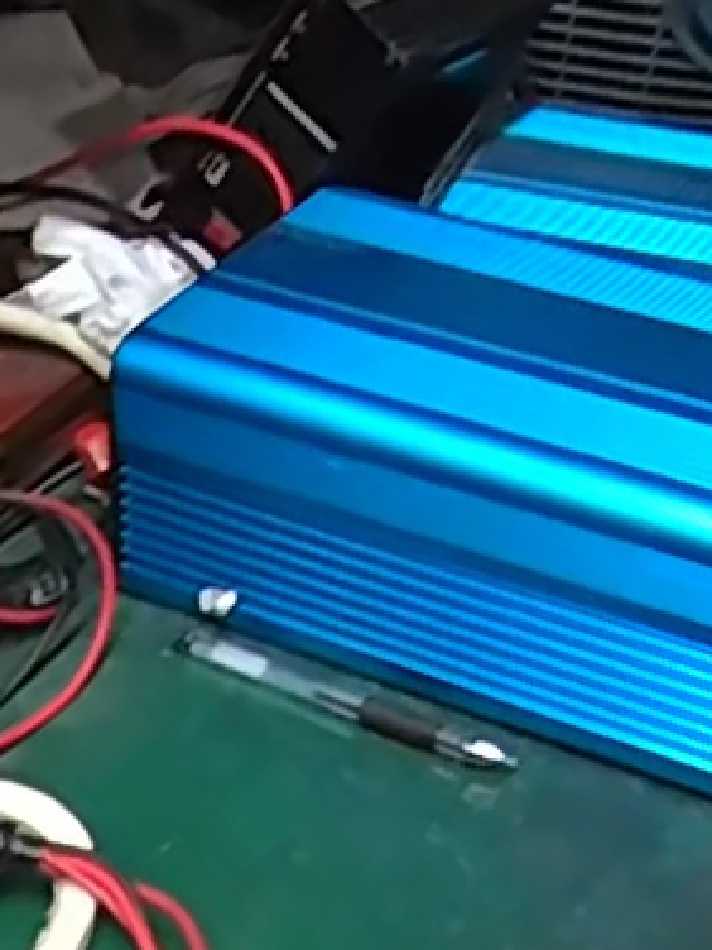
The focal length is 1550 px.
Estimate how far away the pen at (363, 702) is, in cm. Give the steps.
Edges: (184, 635), (515, 769)
True size across the line of sight ≈ 13.0 cm
Size in pixels = √((515 − 184)² + (769 − 635)²) = 357 px
Depth = focal length × true size / size in pixels = 1550 × 13.0 / 357 = 56.4 cm
